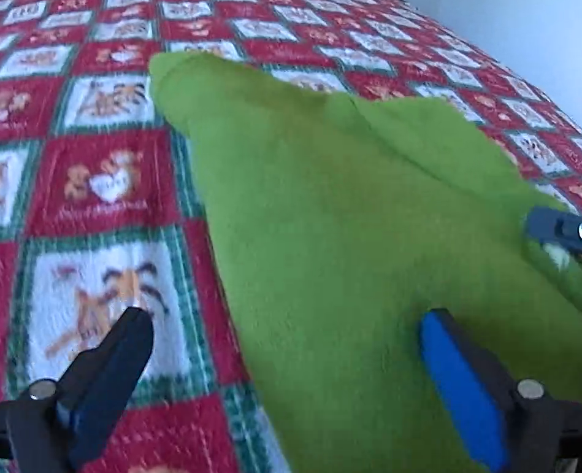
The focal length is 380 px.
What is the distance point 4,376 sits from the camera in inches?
4.58

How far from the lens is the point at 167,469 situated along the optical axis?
0.115 metres

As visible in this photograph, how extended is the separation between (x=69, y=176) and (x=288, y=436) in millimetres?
188

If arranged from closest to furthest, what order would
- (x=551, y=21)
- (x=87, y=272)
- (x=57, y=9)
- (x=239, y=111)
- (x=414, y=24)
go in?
(x=87, y=272) < (x=239, y=111) < (x=57, y=9) < (x=414, y=24) < (x=551, y=21)

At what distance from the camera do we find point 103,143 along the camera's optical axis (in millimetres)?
225

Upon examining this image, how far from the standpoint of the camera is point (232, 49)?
36.8cm

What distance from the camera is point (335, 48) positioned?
1.435ft

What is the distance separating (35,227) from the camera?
0.169 meters

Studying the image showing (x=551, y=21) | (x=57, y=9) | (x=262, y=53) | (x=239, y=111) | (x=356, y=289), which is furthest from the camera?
(x=551, y=21)

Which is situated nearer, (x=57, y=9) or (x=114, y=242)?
(x=114, y=242)

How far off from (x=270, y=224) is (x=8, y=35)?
1.555 ft

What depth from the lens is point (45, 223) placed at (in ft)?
0.568

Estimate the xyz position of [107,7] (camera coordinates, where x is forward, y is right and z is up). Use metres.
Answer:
(0.436, -0.275, 0.338)

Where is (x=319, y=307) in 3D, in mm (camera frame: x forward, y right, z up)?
(130, 10, -25)

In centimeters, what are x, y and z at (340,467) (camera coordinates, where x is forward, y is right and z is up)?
(10.3, 1.6, -7.3)

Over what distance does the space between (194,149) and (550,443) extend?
0.655ft

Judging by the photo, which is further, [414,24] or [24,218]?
[414,24]

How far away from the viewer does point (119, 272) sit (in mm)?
167

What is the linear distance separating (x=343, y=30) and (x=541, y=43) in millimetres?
1346

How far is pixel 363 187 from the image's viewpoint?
0.169m

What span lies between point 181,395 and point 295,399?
0.050 m

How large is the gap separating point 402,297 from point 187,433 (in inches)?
3.77

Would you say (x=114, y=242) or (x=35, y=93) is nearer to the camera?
(x=114, y=242)
